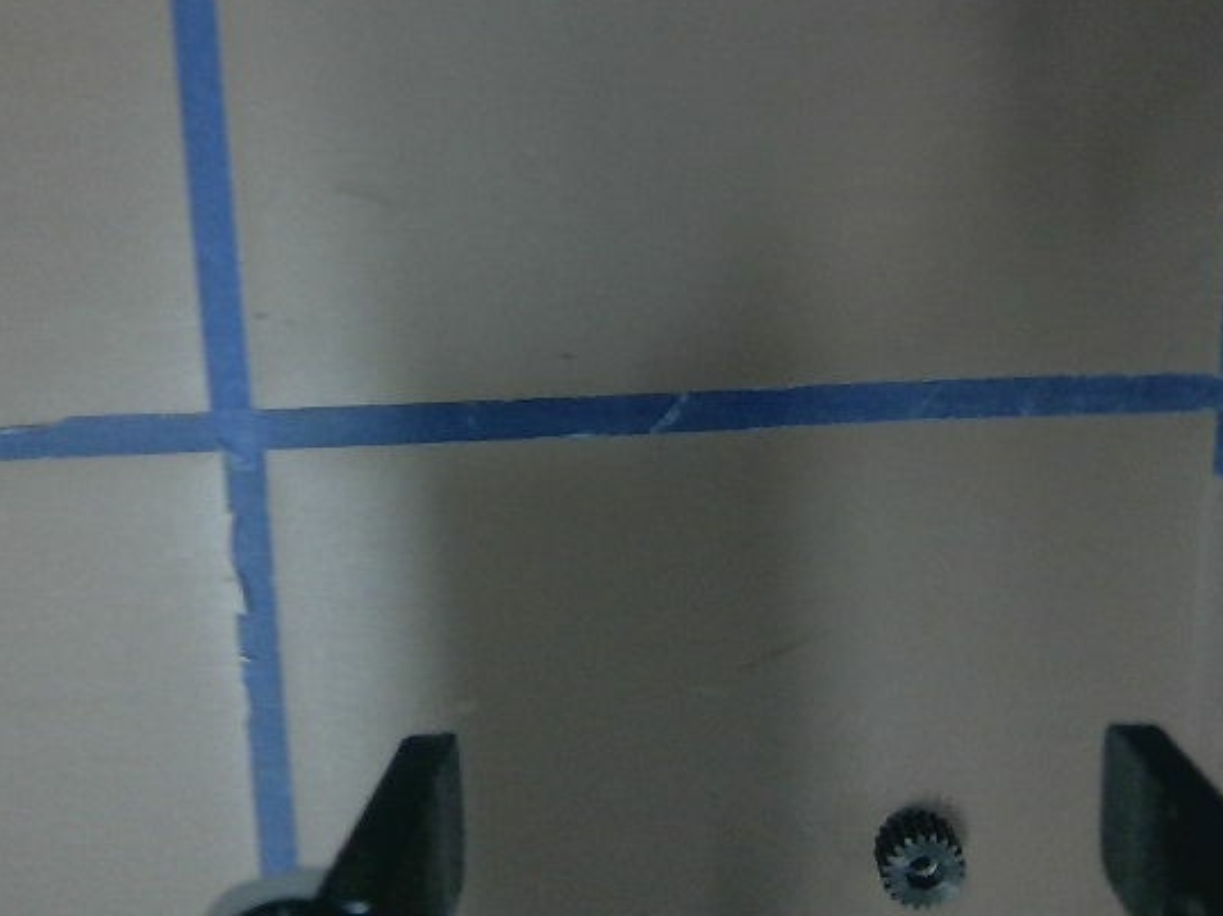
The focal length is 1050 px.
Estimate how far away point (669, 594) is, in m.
0.265
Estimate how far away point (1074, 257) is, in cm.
25.4
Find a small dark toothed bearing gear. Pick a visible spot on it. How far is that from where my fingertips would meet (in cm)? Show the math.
Where the fingertips would meet: at (774, 752), depth ≈ 16.0 cm
Small dark toothed bearing gear: at (917, 848), depth ≈ 27.1 cm
Ahead = object depth - fingertip depth = 27.1 - 16.0 = 11.1 cm
Right of the fingertips ≈ 4.5 cm
Down from the fingertips ≈ 6.5 cm
Straight-line distance = √(ahead² + right² + down²) = √(11.1² + 4.5² + 6.5²) = 13.6 cm
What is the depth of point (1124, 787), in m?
0.138
